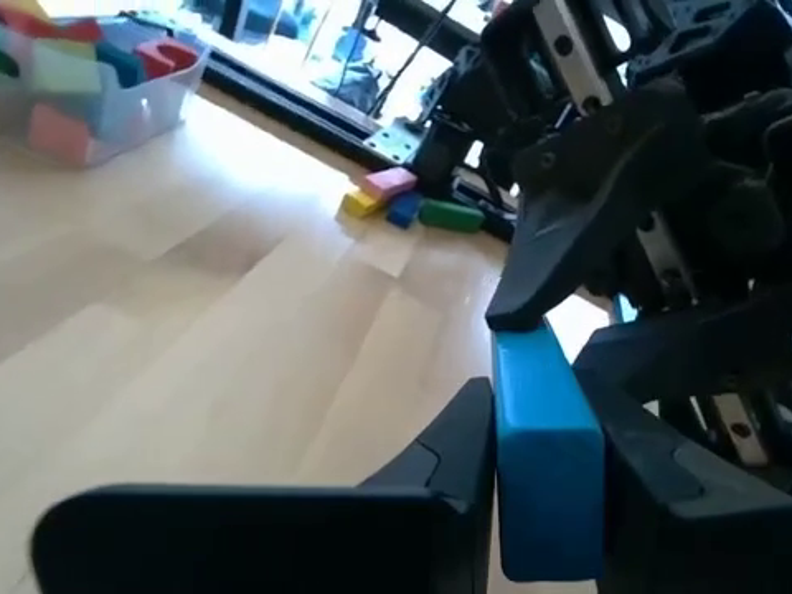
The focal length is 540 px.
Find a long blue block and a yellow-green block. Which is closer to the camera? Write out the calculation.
Long blue block: at (550, 436), depth ≈ 7.5 cm
Yellow-green block: at (63, 58), depth ≈ 32.7 cm
Comparison: 7.5 < 32.7
Closer to the camera: long blue block
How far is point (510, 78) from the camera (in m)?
0.184
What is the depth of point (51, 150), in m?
0.362
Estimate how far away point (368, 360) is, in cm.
36.1
